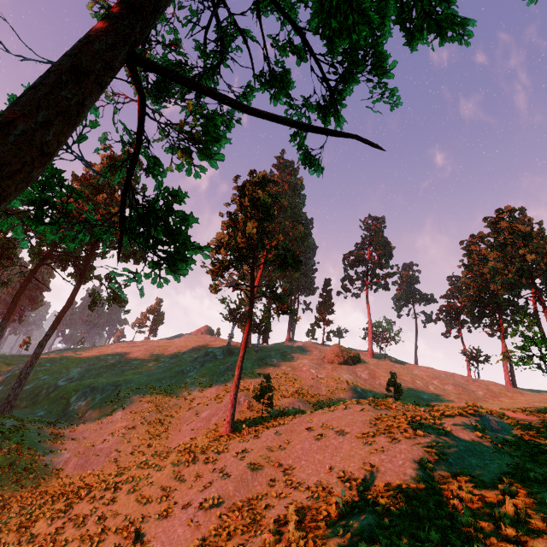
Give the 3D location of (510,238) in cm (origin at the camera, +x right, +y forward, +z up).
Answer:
(3821, 4406, 571)

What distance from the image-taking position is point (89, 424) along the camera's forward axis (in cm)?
2712

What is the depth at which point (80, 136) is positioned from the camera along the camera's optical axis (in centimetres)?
398

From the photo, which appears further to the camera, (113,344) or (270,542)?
(113,344)

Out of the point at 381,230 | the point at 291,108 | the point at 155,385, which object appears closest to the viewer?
the point at 291,108

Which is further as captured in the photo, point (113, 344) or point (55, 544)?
point (113, 344)

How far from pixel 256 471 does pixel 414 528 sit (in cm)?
847

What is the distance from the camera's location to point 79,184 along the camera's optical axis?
40219 millimetres

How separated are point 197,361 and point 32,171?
142 ft

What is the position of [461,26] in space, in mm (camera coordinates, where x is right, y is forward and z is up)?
(3156, 4602, 4163)

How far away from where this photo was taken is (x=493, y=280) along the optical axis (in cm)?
4931

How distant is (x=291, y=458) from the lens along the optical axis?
14.6 meters

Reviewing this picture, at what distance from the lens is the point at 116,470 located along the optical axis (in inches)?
832

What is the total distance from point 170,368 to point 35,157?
42.7 metres

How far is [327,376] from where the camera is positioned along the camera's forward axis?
37.1 metres

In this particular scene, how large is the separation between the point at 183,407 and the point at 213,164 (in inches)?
1250

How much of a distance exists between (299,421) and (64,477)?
1838cm

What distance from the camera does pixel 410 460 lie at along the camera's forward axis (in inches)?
434

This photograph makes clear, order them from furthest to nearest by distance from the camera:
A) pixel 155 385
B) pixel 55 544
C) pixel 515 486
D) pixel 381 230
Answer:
1. pixel 381 230
2. pixel 155 385
3. pixel 55 544
4. pixel 515 486

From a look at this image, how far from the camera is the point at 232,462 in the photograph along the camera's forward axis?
1532 cm

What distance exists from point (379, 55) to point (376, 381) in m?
40.1

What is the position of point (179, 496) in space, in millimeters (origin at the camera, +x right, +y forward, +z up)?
(-4980, 14422, -11740)

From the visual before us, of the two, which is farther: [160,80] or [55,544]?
[55,544]
